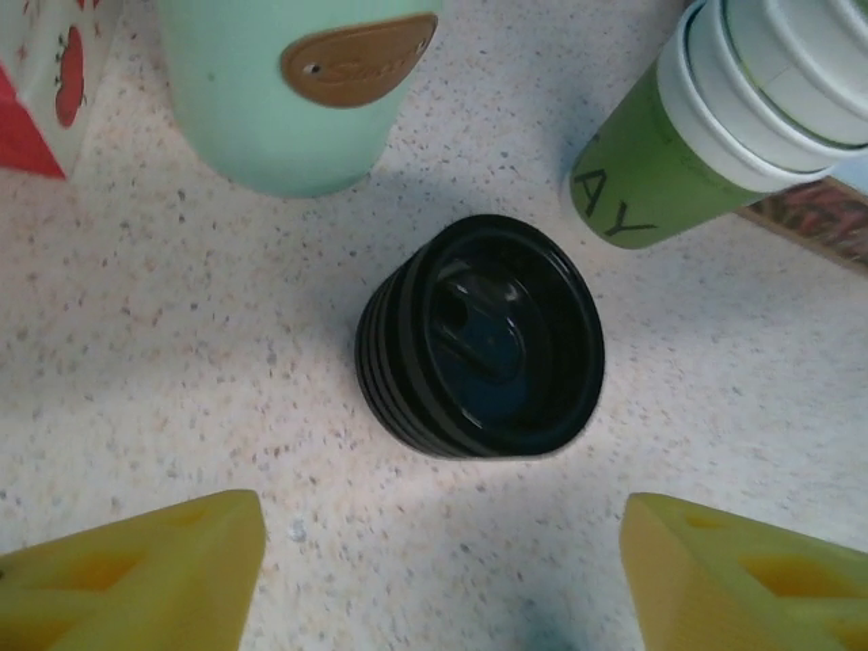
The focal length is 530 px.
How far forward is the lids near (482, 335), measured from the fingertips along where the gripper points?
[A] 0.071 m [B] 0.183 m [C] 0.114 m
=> [C] 0.114 m
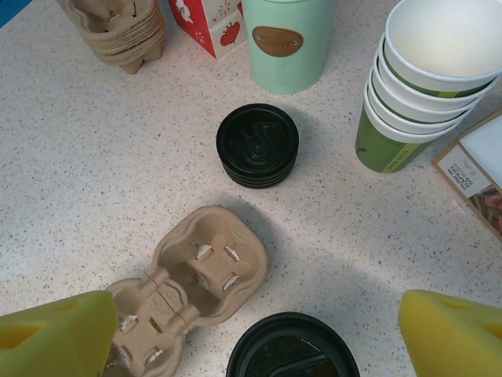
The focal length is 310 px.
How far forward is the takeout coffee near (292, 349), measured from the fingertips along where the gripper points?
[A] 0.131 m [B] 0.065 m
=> [B] 0.065 m
